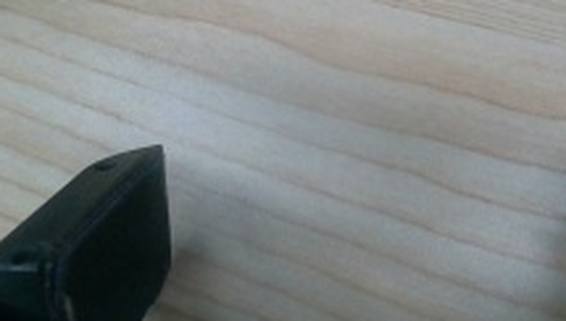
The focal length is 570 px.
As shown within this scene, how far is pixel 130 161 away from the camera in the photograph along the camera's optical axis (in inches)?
3.33

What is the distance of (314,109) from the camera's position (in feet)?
0.383

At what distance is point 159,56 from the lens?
0.413 ft

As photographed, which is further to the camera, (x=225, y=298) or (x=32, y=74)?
(x=32, y=74)

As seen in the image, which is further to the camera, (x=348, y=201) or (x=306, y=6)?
(x=306, y=6)

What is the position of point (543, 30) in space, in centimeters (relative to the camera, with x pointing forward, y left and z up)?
(12.1, -5.7, 2.9)

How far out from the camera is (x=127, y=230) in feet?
0.257

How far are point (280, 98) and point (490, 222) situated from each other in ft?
0.159

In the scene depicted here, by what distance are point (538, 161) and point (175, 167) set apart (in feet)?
0.232

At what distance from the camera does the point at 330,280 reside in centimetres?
10.1

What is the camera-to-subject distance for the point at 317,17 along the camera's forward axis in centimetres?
12.7

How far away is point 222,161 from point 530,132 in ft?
0.201

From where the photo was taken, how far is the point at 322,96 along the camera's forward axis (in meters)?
0.118

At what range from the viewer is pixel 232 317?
10.0 cm

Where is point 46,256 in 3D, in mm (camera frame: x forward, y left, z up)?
(62, 25, -10)

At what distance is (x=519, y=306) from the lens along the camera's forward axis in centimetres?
9.6

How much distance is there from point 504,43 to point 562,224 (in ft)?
0.138

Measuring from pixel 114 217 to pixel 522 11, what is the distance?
0.322 feet

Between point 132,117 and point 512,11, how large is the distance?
0.085 meters

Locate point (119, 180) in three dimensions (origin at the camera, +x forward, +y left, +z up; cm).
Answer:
(7.9, 2.2, -0.3)

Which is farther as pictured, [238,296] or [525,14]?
[525,14]
